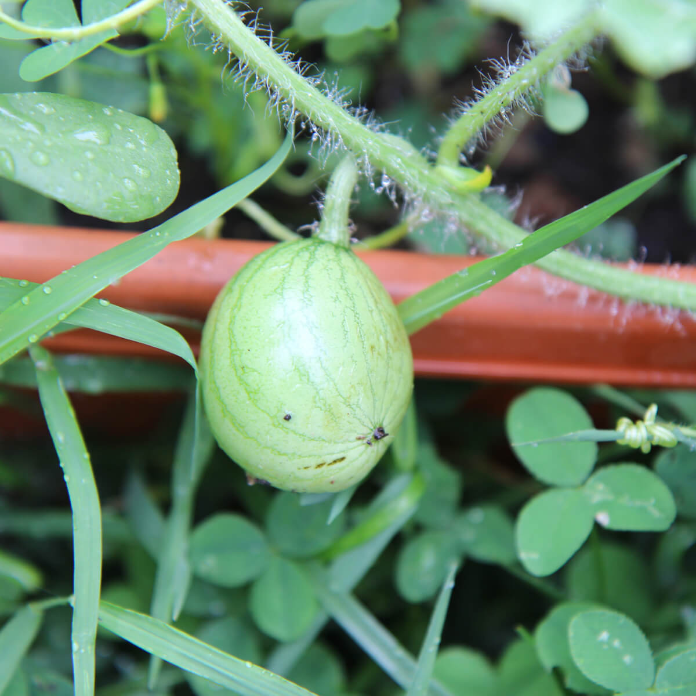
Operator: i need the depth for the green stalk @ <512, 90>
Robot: 19.8 cm
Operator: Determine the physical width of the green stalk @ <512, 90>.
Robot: 0.6 cm
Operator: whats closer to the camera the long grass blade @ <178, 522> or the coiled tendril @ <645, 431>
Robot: the coiled tendril
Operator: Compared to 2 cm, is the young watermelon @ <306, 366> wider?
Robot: yes
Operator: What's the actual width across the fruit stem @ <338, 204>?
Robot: 0.6 cm
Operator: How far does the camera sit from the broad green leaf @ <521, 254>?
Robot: 19.3 cm
